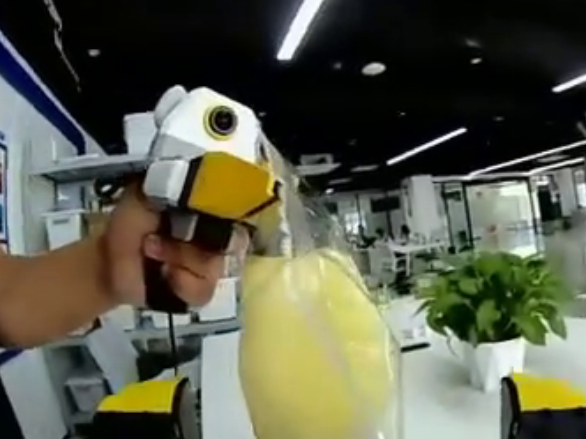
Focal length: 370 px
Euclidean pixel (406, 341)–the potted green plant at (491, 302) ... 0.60 m
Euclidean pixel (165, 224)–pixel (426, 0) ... 2.76 m
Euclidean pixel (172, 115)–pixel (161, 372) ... 1.46 m
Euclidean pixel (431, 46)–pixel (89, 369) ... 3.84 m
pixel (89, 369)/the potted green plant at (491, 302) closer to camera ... the potted green plant at (491, 302)
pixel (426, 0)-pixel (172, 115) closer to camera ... pixel (172, 115)
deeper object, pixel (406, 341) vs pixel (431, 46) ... pixel (431, 46)
